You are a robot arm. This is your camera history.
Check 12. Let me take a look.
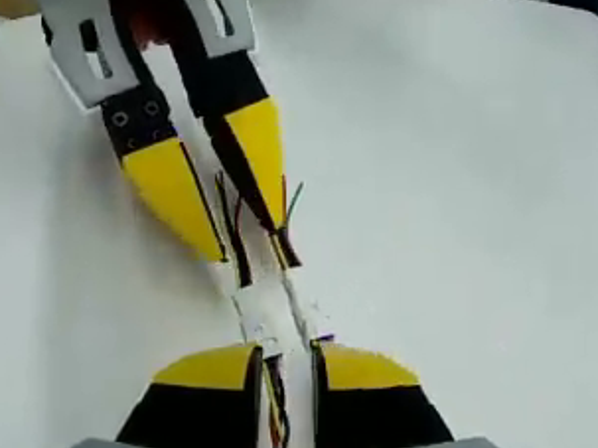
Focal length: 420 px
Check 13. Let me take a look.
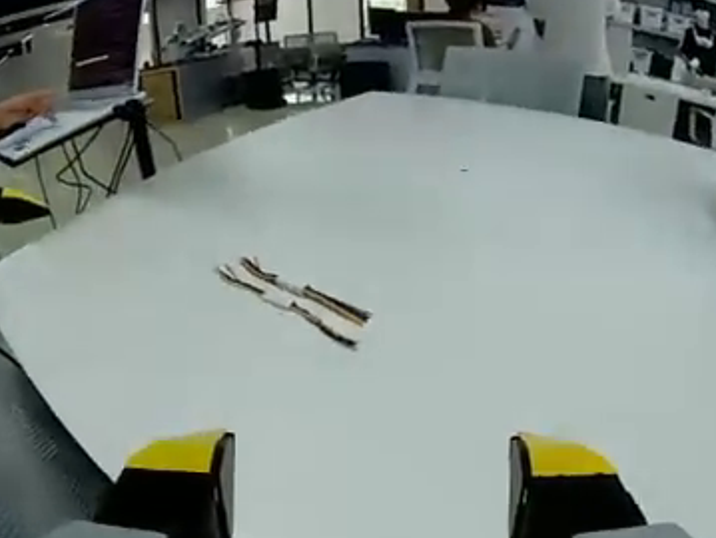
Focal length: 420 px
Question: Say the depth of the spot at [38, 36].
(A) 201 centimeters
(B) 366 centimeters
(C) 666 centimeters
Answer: (B)

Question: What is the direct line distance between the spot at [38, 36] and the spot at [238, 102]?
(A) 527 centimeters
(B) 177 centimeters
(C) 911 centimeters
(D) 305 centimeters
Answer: (D)

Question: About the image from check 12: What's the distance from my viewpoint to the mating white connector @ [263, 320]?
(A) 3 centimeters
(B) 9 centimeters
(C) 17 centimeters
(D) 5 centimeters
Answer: (C)

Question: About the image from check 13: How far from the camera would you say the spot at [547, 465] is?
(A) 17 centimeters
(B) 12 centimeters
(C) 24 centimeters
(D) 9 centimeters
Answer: (D)

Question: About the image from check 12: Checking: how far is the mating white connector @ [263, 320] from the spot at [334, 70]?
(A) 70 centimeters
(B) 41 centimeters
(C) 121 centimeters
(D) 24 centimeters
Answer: (D)

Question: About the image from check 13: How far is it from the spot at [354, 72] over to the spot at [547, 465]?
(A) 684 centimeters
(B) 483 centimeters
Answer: (B)

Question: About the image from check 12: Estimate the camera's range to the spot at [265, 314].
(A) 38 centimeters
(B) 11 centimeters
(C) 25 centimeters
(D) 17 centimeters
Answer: (D)

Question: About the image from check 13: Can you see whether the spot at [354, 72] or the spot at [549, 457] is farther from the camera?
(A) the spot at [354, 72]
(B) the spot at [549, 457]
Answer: (A)

